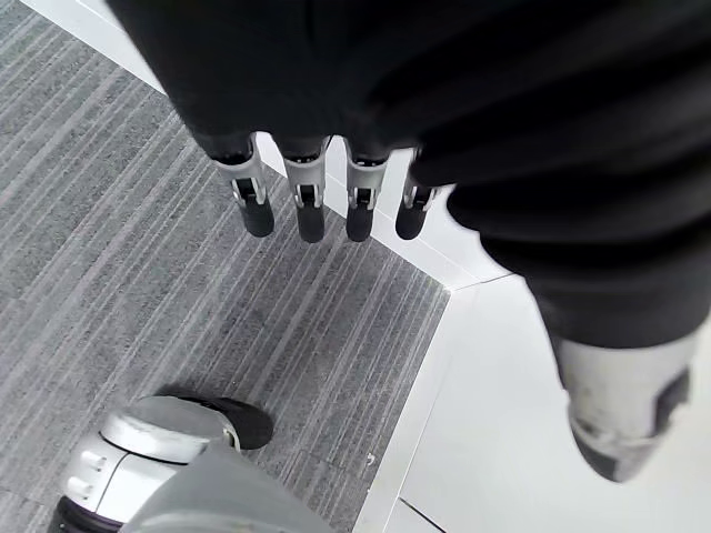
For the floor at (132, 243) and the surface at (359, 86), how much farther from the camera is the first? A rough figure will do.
The range offset of the floor at (132, 243) beyond the surface at (359, 86) is 46 centimetres.

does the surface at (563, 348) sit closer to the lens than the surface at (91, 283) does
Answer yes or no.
Yes.

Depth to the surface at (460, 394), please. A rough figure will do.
The z-distance from the camera to the surface at (460, 394) is 52 centimetres.

